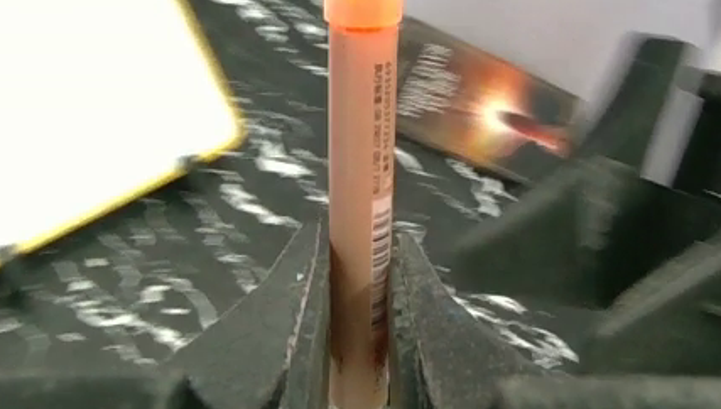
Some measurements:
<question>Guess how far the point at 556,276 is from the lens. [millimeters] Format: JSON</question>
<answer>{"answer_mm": 238}</answer>
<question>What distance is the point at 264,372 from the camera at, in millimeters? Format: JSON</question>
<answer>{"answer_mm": 79}</answer>
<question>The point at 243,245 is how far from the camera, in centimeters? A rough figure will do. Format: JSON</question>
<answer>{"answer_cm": 56}</answer>
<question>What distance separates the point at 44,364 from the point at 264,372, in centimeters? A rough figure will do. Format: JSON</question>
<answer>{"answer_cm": 44}</answer>
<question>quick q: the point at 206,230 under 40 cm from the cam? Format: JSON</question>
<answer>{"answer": false}</answer>
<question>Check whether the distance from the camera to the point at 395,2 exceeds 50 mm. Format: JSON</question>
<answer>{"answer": true}</answer>
